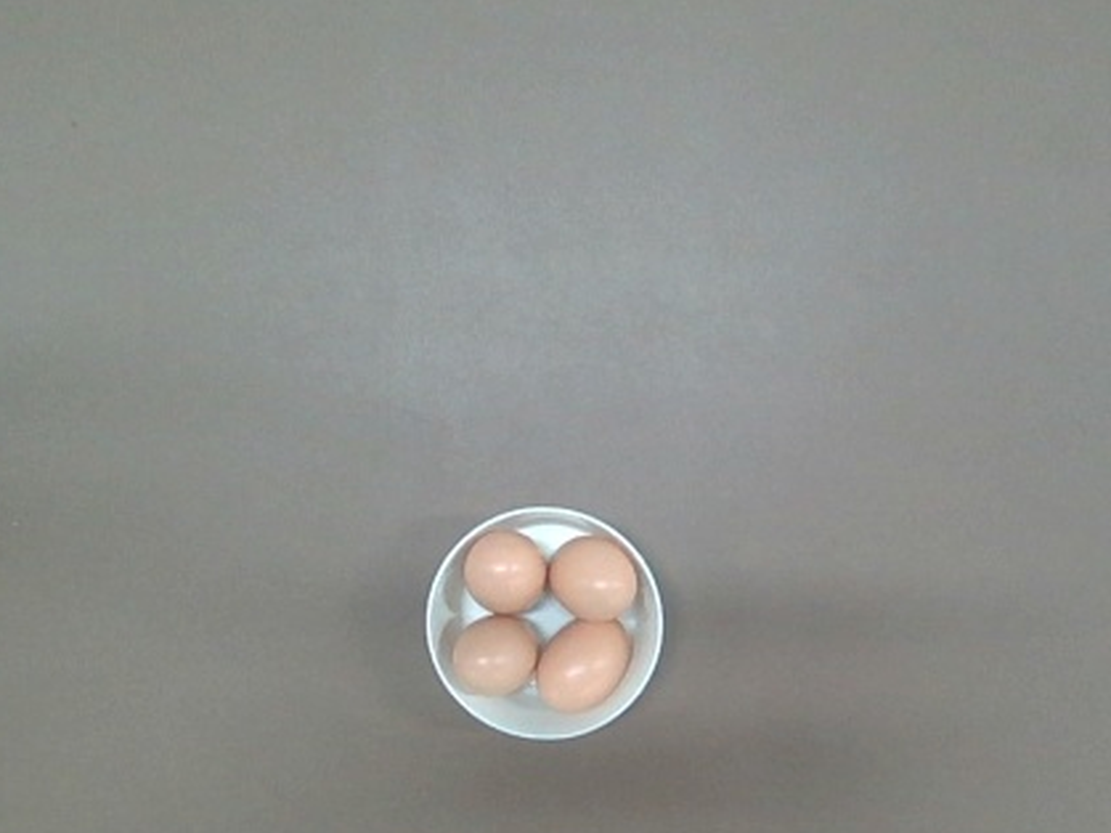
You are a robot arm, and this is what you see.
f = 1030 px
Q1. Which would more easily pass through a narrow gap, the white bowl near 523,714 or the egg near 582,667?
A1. the egg

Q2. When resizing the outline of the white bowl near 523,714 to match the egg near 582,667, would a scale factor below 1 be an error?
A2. no

